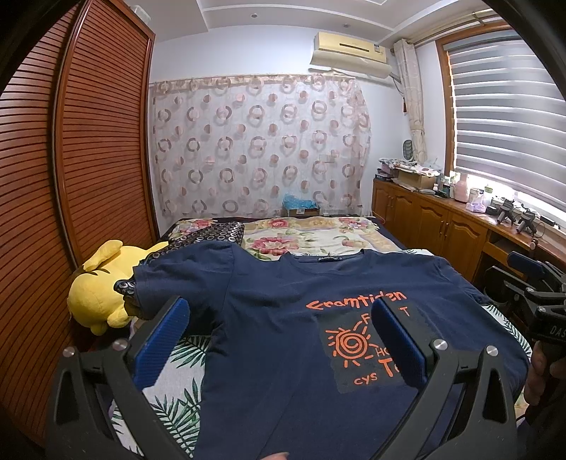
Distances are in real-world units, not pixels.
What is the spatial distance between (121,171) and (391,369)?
47.56 inches

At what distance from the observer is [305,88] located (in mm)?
1815

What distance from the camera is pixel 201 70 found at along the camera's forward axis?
5.254ft

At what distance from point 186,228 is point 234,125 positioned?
3.817 feet

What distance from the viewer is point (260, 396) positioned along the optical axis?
19.9cm

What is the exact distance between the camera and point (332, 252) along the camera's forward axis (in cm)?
113.9

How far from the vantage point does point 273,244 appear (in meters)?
1.246

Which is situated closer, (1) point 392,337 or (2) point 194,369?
(1) point 392,337

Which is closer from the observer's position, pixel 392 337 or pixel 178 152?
pixel 392 337

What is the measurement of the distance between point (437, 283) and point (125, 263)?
90.2 cm

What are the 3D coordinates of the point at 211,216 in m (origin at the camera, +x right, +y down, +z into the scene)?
(-0.722, -0.198, 2.162)

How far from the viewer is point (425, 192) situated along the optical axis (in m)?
1.538

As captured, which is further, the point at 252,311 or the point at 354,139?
the point at 354,139

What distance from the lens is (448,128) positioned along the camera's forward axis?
1397mm

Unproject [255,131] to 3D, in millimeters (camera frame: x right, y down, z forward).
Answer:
(-246, -1006, 1934)

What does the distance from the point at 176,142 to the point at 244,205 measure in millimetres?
960

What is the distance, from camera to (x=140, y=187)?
1045 millimetres
